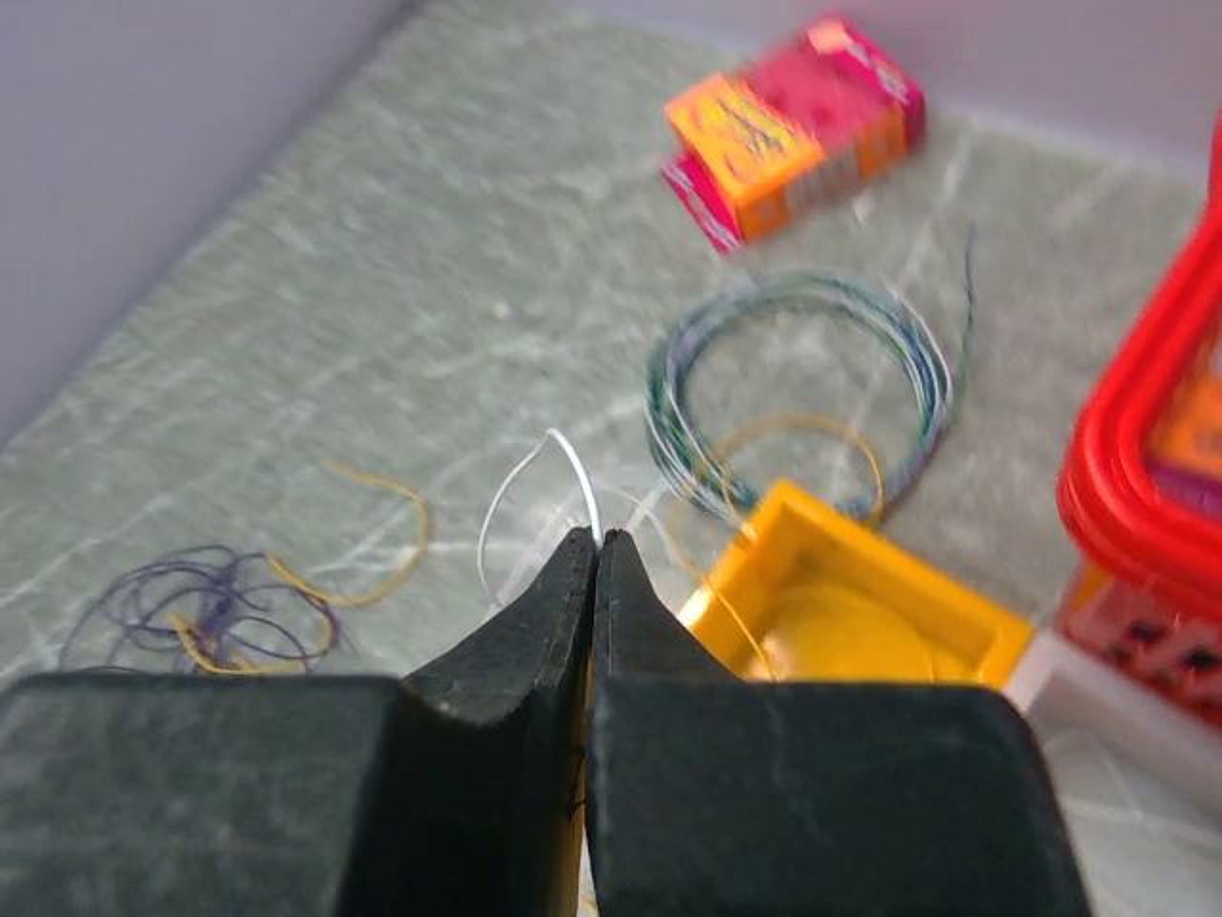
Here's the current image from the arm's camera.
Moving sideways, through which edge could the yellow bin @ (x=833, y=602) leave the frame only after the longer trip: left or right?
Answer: left
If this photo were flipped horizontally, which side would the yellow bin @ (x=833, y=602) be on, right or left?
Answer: left
